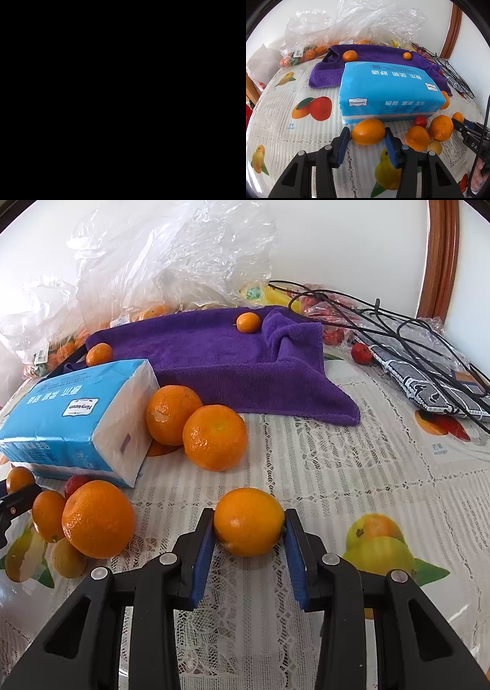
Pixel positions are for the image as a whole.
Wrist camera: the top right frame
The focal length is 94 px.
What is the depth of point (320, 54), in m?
0.302
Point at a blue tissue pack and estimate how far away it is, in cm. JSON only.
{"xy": [386, 91], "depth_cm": 9.8}
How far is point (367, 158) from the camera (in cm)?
10.5
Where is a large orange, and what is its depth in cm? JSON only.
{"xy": [369, 134], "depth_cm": 10.1}
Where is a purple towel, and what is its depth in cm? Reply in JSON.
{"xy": [375, 54], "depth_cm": 30.4}
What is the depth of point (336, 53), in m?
0.266
